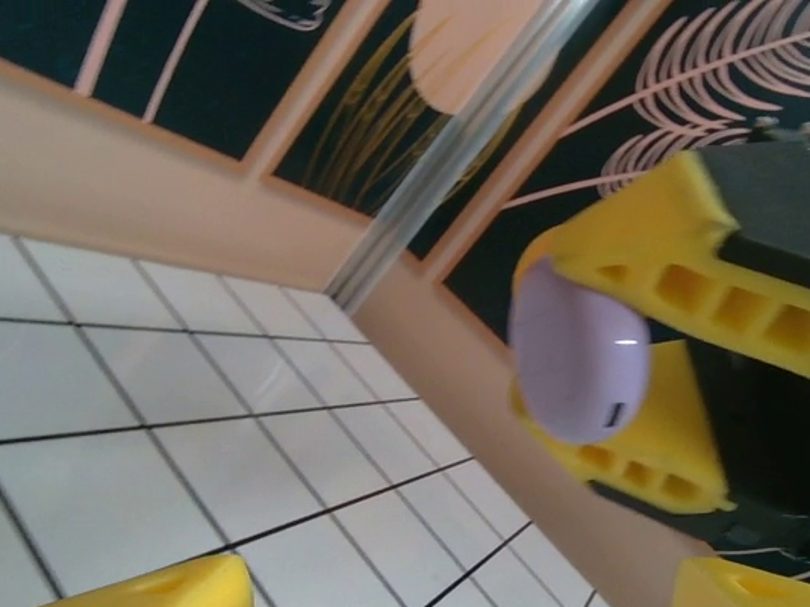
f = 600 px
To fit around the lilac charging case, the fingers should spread 1.6 inches.
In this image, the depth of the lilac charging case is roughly 5.3 inches.
